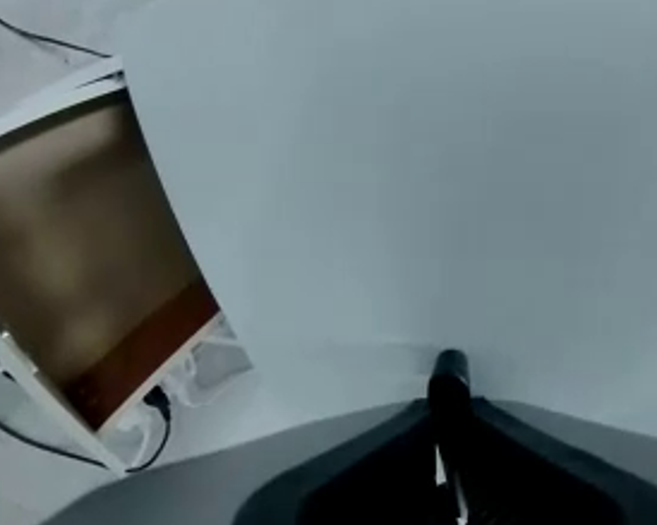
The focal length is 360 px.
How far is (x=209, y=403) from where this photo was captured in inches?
28.63

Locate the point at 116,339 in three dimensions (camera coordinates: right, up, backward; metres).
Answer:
(-0.274, -0.099, -0.468)

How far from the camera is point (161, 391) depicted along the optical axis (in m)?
0.59

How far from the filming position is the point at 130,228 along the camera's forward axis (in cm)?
46.5

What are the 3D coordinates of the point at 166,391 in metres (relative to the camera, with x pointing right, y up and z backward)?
(-0.268, -0.209, -0.598)

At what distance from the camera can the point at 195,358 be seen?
71.7 cm

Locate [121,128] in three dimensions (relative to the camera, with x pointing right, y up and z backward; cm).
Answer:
(-26.1, 15.4, -42.8)

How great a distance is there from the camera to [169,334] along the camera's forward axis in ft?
1.52

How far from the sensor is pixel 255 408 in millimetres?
774

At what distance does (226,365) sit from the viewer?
80.2 cm

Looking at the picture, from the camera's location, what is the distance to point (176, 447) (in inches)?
23.98

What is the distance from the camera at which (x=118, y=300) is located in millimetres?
466
